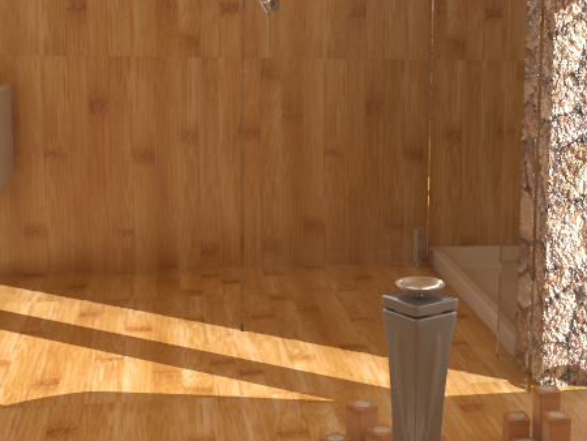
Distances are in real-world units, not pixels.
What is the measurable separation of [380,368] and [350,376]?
0.09 m

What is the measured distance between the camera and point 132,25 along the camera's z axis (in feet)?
11.6

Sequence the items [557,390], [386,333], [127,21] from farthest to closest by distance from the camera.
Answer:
[127,21] → [557,390] → [386,333]

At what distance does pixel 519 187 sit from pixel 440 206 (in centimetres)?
118

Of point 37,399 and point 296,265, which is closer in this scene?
point 37,399

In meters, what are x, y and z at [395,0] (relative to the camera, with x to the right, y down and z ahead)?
(0.30, -0.65, 3.37)

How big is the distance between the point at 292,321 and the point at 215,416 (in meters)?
0.70

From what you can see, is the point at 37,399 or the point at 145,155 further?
the point at 145,155

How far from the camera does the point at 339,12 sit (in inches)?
123

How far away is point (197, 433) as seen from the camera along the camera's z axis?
2351mm

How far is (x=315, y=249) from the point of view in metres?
3.16

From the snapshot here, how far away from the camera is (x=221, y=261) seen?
3.69 metres

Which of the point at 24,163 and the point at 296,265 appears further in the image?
the point at 24,163

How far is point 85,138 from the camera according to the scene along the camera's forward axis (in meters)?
3.58

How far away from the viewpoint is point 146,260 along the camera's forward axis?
12.0 ft

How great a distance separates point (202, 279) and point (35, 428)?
1.19 metres

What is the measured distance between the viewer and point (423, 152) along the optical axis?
3.62 m

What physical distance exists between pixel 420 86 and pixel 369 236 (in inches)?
20.3

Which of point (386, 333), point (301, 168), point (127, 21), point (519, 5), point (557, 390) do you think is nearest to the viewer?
point (386, 333)

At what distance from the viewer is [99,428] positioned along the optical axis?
2.39m

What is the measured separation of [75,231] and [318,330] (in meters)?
0.98

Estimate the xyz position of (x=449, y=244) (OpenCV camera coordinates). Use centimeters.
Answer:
(51, 8, 376)

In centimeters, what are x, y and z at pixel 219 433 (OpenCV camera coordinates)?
(-14, 42, 235)
